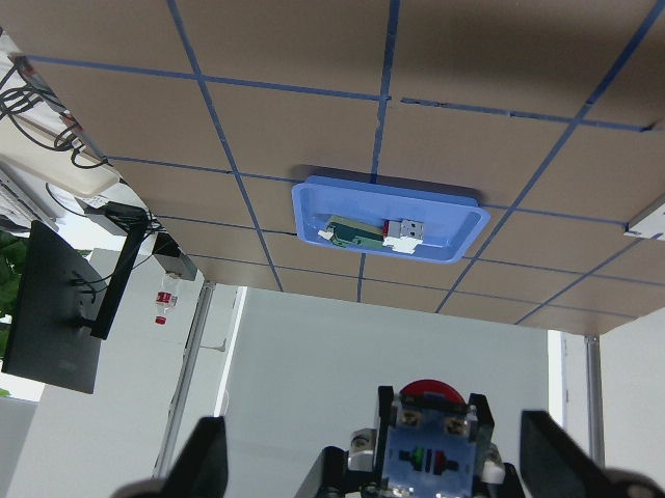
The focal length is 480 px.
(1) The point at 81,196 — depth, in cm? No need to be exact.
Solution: 114 cm
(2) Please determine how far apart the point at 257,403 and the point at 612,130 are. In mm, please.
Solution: 2187 mm
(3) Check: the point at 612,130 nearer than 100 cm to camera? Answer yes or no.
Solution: Yes
